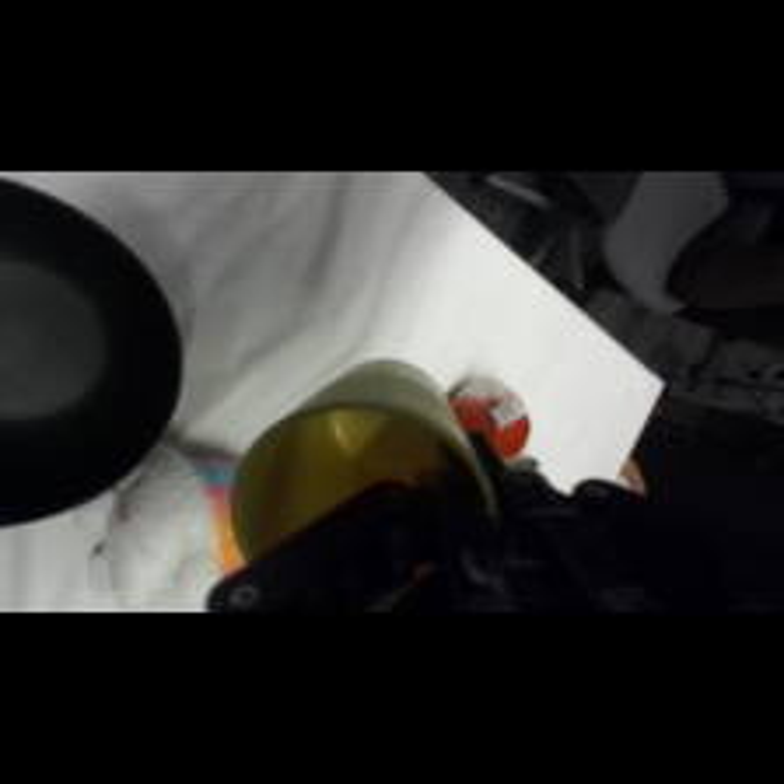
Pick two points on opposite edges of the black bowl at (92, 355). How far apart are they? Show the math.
Actual size ≈ 14.7 cm
Edge pixels: (90, 218), (90, 498)
Apparent size = 498 − 218 = 280 px
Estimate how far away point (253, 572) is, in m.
0.09
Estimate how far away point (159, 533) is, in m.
0.26
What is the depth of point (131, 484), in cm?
26.8
